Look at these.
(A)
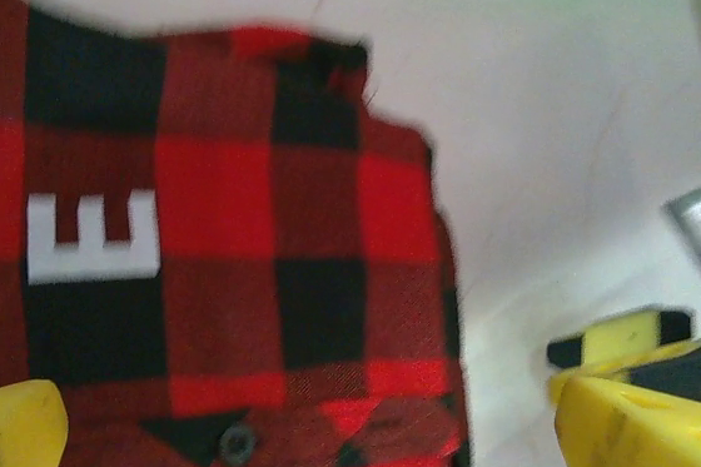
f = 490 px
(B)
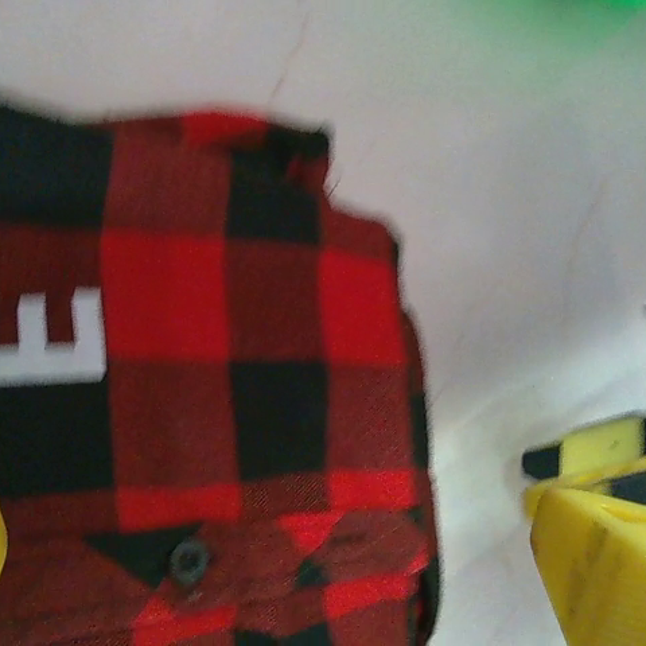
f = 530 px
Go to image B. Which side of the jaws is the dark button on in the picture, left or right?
left
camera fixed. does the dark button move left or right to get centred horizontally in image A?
right
